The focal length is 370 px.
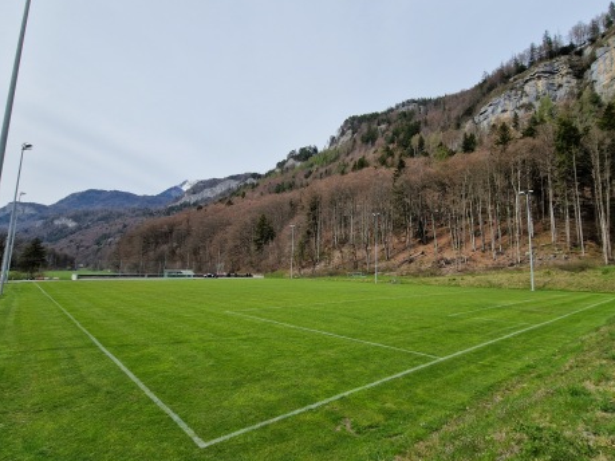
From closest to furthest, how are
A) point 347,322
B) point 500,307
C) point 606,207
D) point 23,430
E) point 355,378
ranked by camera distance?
point 23,430, point 355,378, point 347,322, point 500,307, point 606,207

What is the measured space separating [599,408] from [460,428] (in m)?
2.38

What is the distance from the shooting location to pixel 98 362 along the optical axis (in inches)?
461

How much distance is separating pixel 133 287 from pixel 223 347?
1544 inches

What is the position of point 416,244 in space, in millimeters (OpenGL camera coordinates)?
(23519, -3007, -78567)

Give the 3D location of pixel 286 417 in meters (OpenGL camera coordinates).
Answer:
(-0.40, -3.76, -7.66)

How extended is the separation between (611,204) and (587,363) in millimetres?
56687

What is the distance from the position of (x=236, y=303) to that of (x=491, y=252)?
47.2m

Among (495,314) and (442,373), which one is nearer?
(442,373)

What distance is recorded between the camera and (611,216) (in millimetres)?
52123

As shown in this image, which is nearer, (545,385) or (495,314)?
(545,385)

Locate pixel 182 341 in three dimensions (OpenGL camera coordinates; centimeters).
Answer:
(-468, -419, -1465)

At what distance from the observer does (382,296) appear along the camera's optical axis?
33006 mm

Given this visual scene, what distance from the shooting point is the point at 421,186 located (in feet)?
256

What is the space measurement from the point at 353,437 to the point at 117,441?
13.3 feet

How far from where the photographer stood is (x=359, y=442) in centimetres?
660

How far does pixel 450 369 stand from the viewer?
10.8 m

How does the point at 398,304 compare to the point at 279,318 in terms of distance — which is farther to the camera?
the point at 398,304

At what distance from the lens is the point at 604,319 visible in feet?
61.3

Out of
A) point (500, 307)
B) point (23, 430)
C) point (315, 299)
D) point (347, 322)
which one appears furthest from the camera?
point (315, 299)

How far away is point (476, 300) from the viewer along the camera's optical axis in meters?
28.4

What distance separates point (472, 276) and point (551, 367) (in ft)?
130

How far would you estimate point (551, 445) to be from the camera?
5.05 metres
